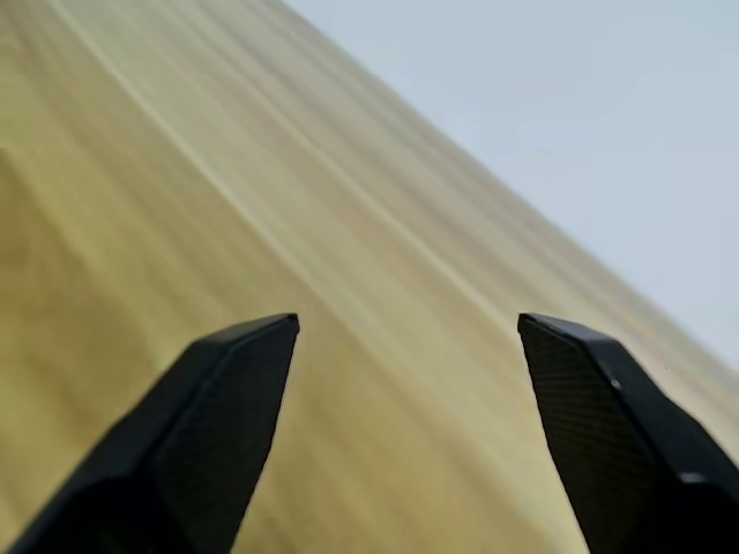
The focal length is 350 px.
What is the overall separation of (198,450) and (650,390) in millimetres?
76

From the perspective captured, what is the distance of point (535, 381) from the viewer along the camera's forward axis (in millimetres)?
91

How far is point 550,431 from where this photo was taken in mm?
82

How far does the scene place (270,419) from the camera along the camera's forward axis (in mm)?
88

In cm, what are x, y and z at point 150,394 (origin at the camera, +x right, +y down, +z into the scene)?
(-3.7, 1.6, 5.8)

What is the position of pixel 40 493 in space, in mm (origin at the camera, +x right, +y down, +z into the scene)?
(-122, 72, 126)

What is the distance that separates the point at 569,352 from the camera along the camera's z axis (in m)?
0.071

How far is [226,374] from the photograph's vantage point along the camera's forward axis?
0.210 feet

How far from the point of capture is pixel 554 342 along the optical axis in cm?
7.7

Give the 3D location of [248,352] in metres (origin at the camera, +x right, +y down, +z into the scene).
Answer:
(-0.026, 0.012, 0.072)

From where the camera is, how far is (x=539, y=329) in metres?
0.085

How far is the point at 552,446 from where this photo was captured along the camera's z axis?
0.080 meters

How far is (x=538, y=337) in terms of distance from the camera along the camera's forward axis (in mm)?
86
